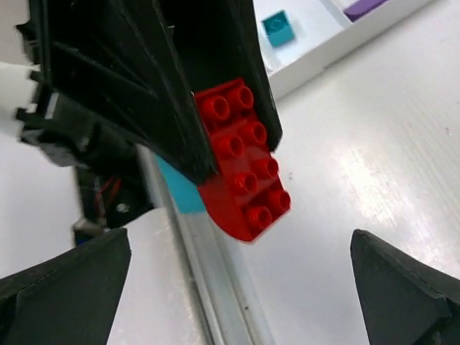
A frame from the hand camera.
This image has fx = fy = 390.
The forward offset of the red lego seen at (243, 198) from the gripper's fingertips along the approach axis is 0.017 m.
